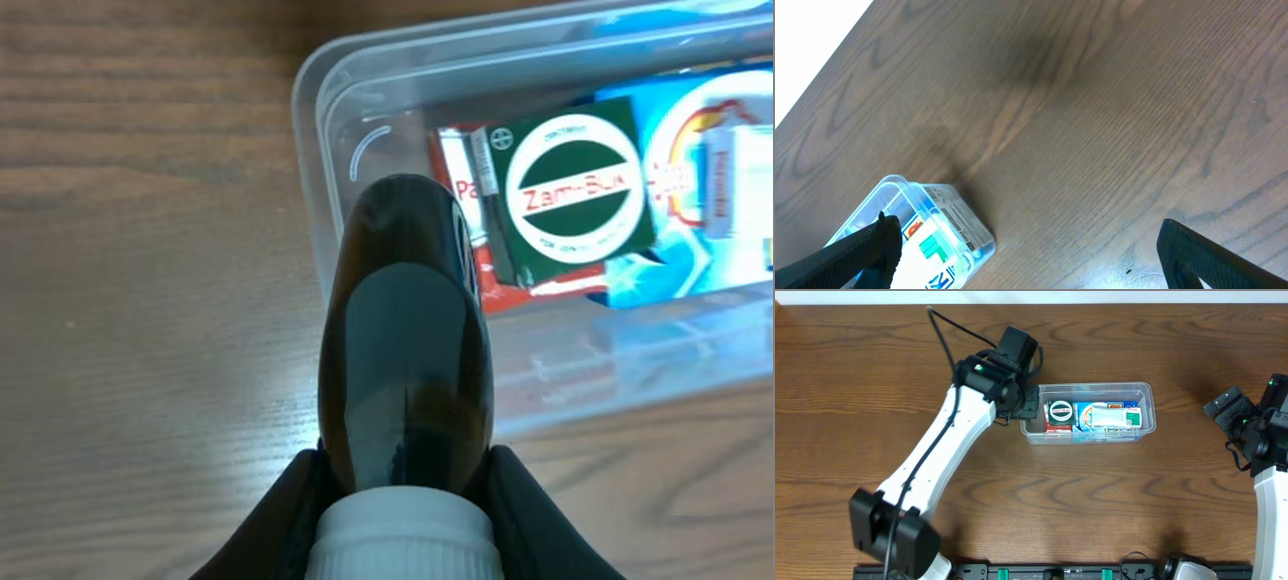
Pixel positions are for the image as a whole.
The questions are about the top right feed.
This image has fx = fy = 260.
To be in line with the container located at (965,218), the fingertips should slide 76 millimeters to the left.
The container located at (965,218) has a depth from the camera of 306 millimeters.
